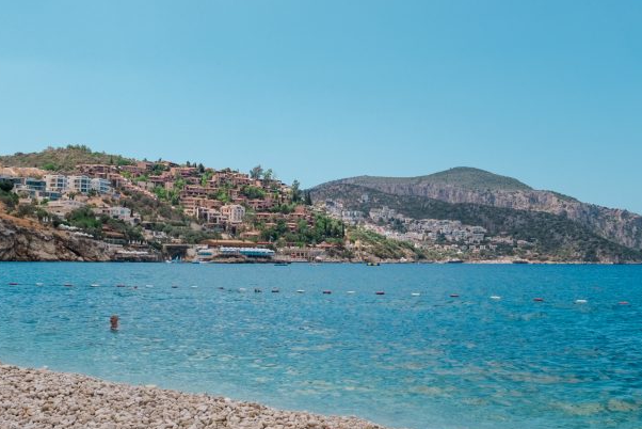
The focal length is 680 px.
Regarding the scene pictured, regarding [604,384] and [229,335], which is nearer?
[604,384]

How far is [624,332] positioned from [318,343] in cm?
1816

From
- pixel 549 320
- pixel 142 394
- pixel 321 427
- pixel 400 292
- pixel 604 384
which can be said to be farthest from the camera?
pixel 400 292

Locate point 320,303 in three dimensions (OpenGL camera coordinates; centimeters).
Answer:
(2, -748, -5689)

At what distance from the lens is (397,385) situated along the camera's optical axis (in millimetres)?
20153

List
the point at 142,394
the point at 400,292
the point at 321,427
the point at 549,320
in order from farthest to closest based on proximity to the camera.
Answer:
1. the point at 400,292
2. the point at 549,320
3. the point at 142,394
4. the point at 321,427

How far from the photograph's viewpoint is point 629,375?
2248cm

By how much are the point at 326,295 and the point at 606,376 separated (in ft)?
157

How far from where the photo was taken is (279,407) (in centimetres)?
1698

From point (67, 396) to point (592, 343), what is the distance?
2487 centimetres

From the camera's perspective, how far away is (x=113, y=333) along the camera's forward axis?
32960 millimetres

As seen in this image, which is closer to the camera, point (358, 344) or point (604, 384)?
point (604, 384)

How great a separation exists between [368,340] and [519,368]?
9.20 meters

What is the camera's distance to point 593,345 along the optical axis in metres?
30.9

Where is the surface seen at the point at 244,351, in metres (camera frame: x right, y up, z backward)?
(-2.98, -5.44, -27.19)

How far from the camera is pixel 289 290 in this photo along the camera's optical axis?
7541 cm

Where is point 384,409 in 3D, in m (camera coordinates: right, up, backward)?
(1.60, -4.86, -16.97)

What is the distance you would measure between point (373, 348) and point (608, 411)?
1276 centimetres

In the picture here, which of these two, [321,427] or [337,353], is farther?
[337,353]

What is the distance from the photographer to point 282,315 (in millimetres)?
44882

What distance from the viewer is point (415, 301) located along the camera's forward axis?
2440 inches

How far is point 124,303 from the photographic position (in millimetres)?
51498

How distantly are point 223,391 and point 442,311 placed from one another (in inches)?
1358
